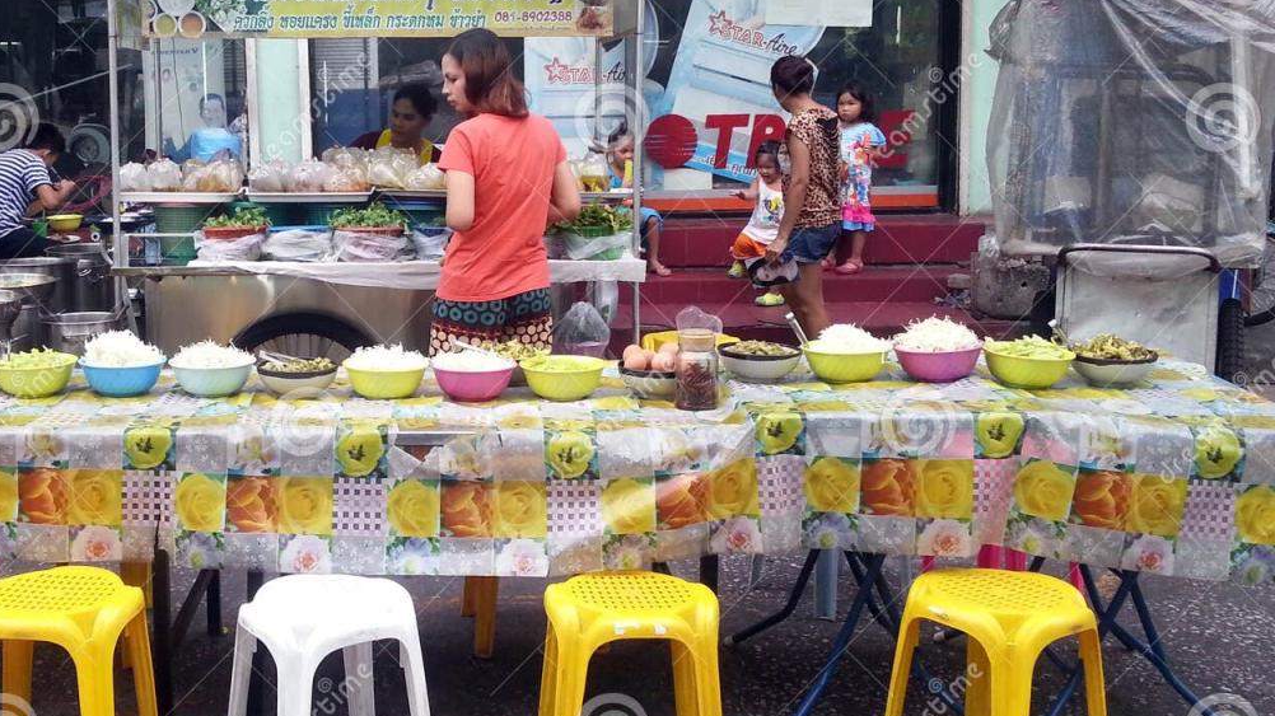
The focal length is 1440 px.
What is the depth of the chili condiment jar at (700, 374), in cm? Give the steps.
Opposite edges: (697, 328), (697, 411)
Actual size ≈ 22.9 cm
Size in the image = 411 - 328 = 83 px
Depth = focal length × actual size / size in the image = 1440 × 22.9 / 83 = 397.3 cm
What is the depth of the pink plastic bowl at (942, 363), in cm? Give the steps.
Opposite edges: (895, 355), (980, 355)
Actual size ≈ 25.3 cm
Size in the image = 980 - 895 = 85 px
Depth = focal length × actual size / size in the image = 1440 × 25.3 / 85 = 428.6 cm
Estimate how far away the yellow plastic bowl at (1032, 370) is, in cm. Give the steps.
Opposite edges: (984, 361), (1068, 374)
Actual size ≈ 24.7 cm
Size in the image = √((1068 - 984)² + (374 - 361)²) = 85 px
Depth = focal length × actual size / size in the image = 1440 × 24.7 / 85 = 418.4 cm
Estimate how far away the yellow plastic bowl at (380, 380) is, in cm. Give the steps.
Opposite edges: (346, 376), (425, 376)
Actual size ≈ 23.0 cm
Size in the image = 425 - 346 = 79 px
Depth = focal length × actual size / size in the image = 1440 × 23.0 / 79 = 419.2 cm
